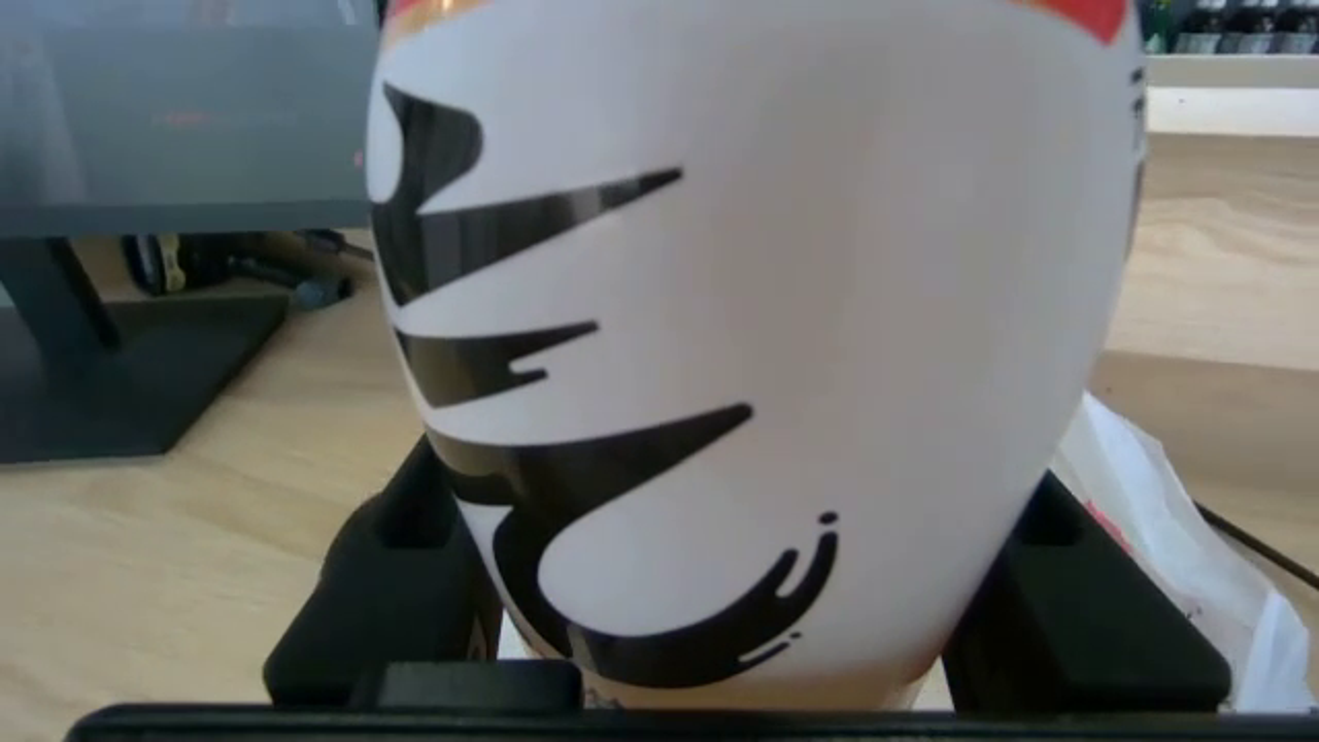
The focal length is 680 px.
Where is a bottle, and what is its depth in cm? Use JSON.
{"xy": [763, 310], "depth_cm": 5.5}
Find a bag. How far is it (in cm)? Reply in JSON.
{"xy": [1175, 538], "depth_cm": 24.5}
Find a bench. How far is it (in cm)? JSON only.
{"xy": [186, 557], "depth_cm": 32.0}
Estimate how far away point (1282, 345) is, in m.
0.446
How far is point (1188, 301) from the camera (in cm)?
44.4
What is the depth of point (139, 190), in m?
0.387
